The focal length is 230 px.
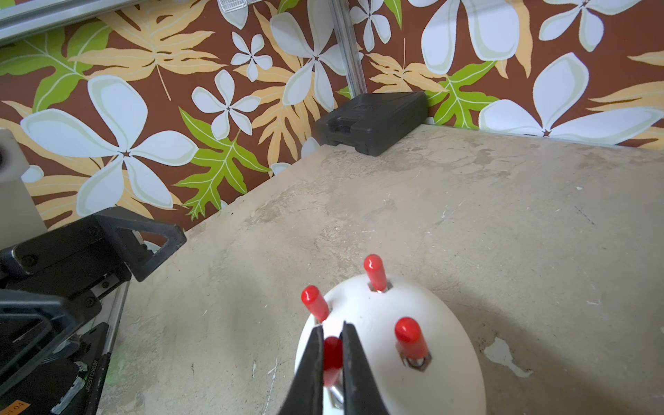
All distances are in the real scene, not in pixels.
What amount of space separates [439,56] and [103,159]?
71.9 centimetres

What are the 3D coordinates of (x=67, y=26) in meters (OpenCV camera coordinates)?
(-0.447, -0.286, 0.396)

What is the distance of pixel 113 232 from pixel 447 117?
0.609 metres

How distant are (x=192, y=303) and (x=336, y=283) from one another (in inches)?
9.43

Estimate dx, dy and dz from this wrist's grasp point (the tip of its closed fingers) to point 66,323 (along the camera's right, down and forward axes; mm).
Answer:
(-138, 6, 26)

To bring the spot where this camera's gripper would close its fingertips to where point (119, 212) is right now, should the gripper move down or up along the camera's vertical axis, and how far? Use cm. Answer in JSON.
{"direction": "up", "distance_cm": 4.6}

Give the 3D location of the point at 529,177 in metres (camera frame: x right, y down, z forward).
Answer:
(0.275, -0.038, 0.322)

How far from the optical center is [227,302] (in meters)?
0.340

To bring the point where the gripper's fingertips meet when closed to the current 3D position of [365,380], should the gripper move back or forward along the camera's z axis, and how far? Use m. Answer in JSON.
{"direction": "back", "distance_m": 0.029}

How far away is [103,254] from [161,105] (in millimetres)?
420

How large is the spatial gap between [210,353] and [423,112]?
0.583 m

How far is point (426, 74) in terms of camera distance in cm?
52.9

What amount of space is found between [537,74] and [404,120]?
0.222m

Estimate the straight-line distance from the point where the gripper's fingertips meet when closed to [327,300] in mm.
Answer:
56

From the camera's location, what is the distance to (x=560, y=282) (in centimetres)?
21.6

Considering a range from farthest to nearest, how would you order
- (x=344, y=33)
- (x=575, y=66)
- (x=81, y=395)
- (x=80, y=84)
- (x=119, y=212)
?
1. (x=344, y=33)
2. (x=80, y=84)
3. (x=575, y=66)
4. (x=81, y=395)
5. (x=119, y=212)

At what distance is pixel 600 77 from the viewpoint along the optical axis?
319 millimetres

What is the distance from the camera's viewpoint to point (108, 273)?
20.0cm

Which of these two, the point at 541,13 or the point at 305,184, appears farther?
the point at 305,184

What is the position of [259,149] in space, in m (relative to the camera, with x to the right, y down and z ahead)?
(-0.194, -0.148, 0.640)

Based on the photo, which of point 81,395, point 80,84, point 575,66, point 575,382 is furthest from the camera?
point 80,84

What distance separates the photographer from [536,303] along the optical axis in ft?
0.690

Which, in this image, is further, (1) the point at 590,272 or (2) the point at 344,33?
(2) the point at 344,33

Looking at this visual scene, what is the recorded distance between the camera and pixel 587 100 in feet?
1.120

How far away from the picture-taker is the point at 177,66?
49.0 centimetres

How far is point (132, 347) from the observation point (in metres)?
0.340

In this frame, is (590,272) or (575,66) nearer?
(590,272)
